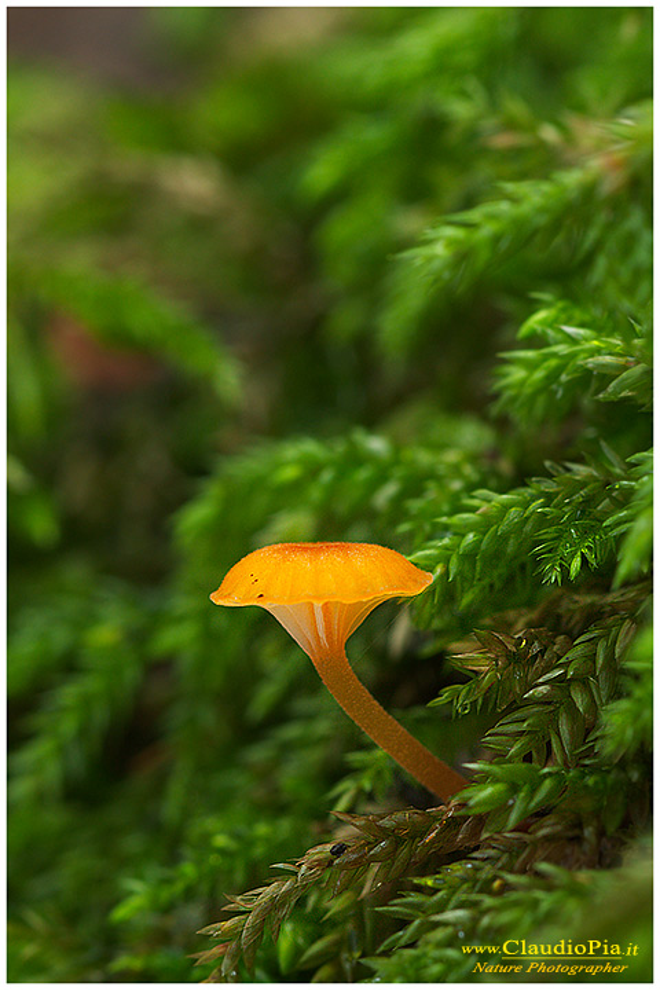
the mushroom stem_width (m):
0.002
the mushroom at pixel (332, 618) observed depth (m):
0.066
